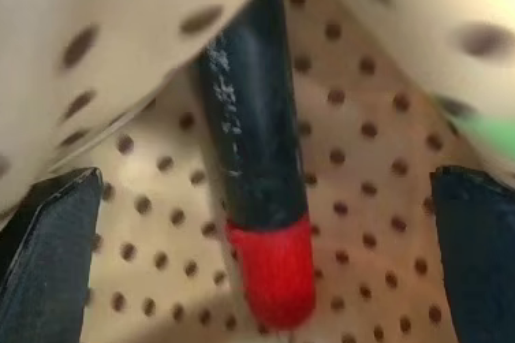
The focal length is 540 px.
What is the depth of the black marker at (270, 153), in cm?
10.7
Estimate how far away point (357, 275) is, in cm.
12.4
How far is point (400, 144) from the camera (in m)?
0.117
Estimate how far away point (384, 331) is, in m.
0.125
